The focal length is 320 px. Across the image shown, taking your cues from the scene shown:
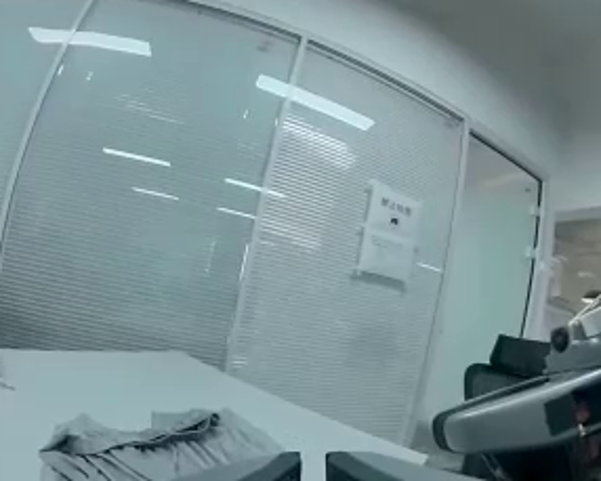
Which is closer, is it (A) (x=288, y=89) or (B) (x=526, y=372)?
(B) (x=526, y=372)

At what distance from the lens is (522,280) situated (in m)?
2.035

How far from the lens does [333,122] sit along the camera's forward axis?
5.205ft

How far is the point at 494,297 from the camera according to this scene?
1.907m

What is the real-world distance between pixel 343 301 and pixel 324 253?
254 millimetres

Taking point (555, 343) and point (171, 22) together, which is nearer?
point (555, 343)

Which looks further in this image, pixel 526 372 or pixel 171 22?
pixel 171 22

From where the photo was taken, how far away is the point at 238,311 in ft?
4.393

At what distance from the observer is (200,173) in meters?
1.359

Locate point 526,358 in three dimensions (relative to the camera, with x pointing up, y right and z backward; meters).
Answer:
(-0.432, 0.895, -1.030)

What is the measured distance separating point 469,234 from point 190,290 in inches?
64.60

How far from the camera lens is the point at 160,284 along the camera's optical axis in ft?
4.132

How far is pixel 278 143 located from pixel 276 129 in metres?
0.073

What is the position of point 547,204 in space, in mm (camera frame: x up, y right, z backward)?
(348, 1913, -2142)

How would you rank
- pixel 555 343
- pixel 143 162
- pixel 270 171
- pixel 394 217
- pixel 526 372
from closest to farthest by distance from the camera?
pixel 555 343 < pixel 526 372 < pixel 143 162 < pixel 270 171 < pixel 394 217

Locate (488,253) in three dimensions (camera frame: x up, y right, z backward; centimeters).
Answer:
(-4.9, 123.1, -191.3)

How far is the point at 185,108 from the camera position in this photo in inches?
53.79

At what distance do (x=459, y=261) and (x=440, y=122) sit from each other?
0.846m

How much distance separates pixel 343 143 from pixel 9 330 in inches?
68.82

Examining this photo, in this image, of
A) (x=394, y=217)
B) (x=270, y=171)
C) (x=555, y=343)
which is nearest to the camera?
(x=555, y=343)

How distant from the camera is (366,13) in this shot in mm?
1748

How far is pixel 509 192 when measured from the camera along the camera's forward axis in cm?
204.9

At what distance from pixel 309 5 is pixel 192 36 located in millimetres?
683
